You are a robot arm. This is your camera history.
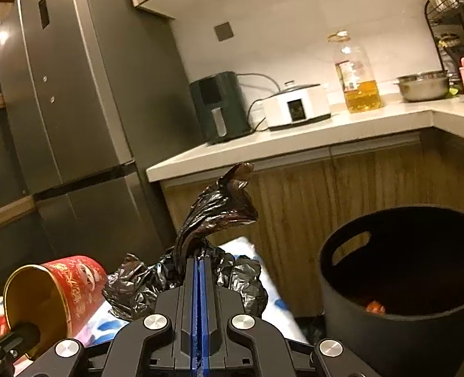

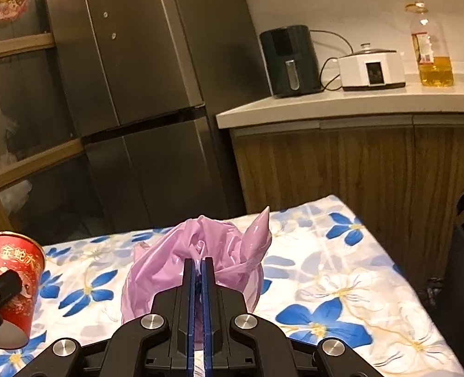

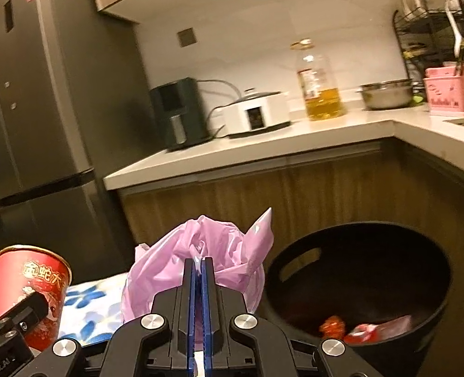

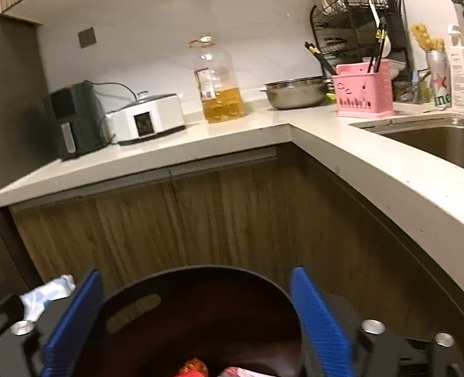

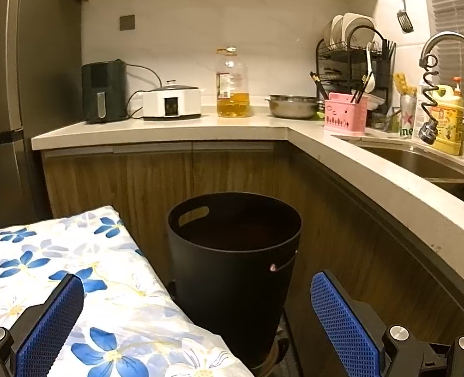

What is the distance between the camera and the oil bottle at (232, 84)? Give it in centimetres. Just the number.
124.2
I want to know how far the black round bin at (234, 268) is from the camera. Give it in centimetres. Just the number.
36.8
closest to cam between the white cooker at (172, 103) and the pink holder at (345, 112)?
pink holder
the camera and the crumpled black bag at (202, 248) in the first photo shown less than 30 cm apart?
Yes
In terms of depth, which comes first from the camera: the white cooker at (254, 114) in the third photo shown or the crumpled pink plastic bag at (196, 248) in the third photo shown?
crumpled pink plastic bag
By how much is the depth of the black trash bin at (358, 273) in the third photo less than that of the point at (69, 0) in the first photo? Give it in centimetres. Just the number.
34.9
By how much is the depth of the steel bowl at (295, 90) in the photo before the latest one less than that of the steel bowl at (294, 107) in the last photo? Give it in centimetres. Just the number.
28.3
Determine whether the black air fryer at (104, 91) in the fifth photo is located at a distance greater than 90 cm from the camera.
Yes
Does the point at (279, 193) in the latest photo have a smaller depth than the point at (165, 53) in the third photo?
Yes
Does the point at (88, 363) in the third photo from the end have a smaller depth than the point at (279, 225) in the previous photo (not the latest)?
Yes
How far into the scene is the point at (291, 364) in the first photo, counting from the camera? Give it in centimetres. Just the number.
6.1
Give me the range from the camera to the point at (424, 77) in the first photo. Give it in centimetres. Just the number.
86.2
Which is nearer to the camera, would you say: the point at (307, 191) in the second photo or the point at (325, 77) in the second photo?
point at (307, 191) in the second photo
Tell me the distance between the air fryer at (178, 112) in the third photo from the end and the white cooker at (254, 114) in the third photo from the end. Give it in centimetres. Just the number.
34.5
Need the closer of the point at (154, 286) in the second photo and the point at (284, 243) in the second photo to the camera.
point at (154, 286) in the second photo
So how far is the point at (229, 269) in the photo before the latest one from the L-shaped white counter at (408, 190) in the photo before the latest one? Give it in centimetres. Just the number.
20.8
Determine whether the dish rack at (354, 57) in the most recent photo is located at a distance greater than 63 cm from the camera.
Yes
